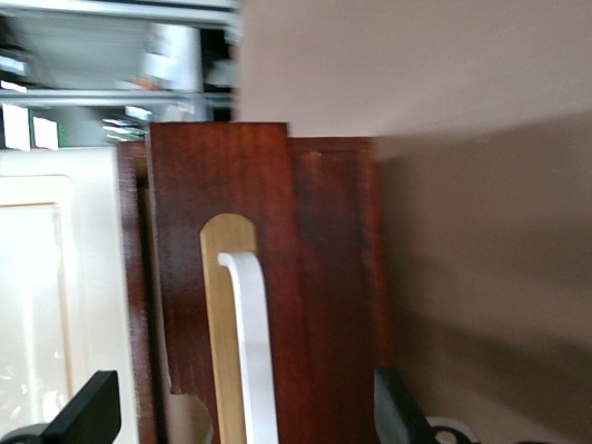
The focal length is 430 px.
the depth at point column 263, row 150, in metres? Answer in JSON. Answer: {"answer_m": 0.244}
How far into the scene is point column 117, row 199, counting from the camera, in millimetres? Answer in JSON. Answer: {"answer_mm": 301}
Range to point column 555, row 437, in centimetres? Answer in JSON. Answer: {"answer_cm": 23.1}
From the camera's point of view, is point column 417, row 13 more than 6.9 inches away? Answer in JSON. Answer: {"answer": true}
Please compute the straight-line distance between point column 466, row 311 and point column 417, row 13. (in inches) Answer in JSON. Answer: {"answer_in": 7.9}
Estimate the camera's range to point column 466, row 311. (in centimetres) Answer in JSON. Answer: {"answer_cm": 28.1}
